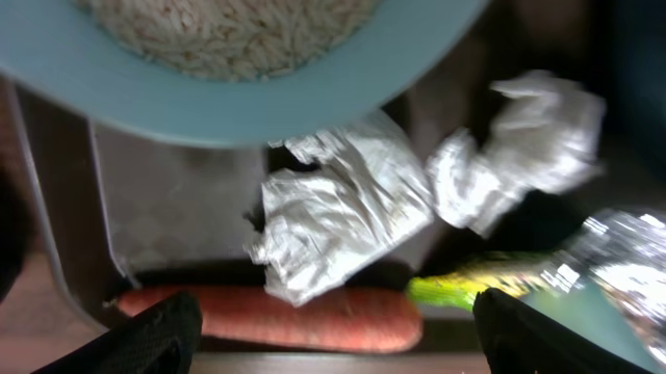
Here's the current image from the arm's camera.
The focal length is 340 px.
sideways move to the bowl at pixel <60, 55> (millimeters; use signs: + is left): 56
